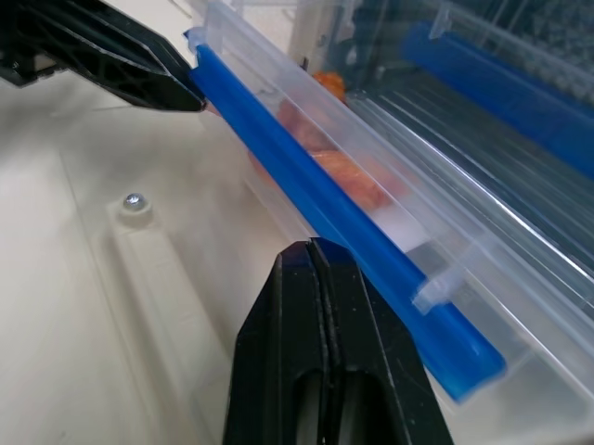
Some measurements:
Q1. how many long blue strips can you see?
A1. There are two long blue strips in view.

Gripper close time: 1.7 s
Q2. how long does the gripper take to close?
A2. The gripper takes 1.7 s to close.

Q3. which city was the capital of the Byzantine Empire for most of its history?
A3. Constantinople was its capital for most of its history.

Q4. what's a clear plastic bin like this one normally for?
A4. It's normally used for storing things while keeping them visible.

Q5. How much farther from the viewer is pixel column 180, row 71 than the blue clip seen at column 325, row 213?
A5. 2.8 centimetres

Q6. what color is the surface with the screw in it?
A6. Off-white or cream

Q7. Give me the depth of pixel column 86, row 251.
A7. 17.2 centimetres

